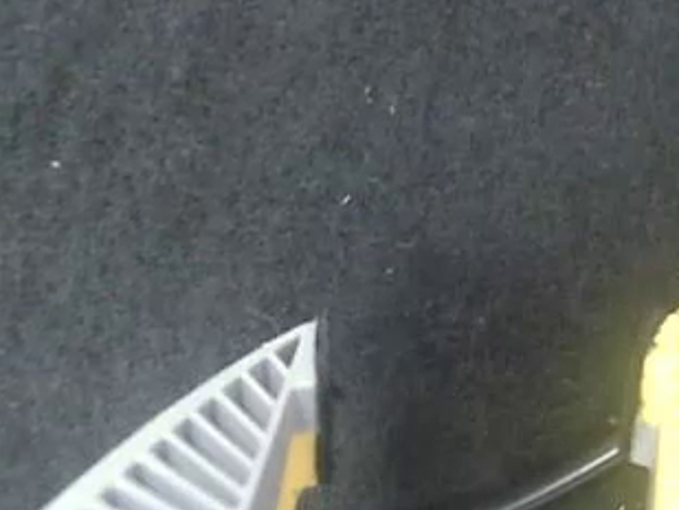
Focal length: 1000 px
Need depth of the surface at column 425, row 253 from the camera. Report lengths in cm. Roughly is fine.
The depth is 15 centimetres.
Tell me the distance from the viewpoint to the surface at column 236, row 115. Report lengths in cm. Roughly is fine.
I'd say 15 centimetres.
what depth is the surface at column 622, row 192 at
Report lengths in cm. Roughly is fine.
Depth: 15 centimetres.
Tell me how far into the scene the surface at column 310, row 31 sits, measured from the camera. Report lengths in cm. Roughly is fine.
15 centimetres or so.
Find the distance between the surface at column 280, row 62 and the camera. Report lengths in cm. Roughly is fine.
The surface at column 280, row 62 sits about 15 centimetres away.
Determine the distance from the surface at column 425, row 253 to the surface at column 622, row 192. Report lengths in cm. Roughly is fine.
They're about 3 centimetres apart.
